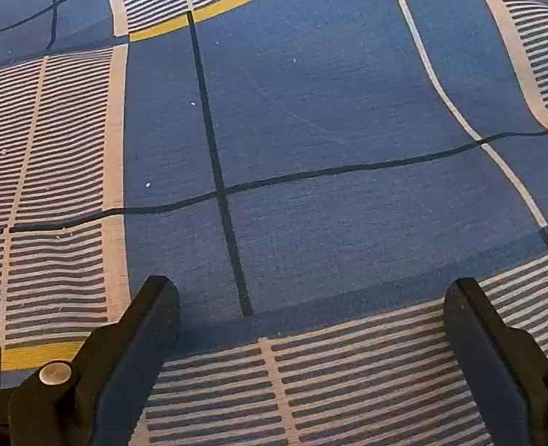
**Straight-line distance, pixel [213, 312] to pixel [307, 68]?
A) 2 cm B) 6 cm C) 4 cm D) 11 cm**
D

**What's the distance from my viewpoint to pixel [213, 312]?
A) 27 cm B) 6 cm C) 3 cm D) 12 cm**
D

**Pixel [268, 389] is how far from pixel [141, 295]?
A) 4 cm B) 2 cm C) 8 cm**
A

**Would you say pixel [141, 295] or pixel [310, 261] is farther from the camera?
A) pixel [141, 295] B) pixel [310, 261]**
B

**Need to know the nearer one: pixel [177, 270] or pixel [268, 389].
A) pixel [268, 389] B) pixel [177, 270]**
A

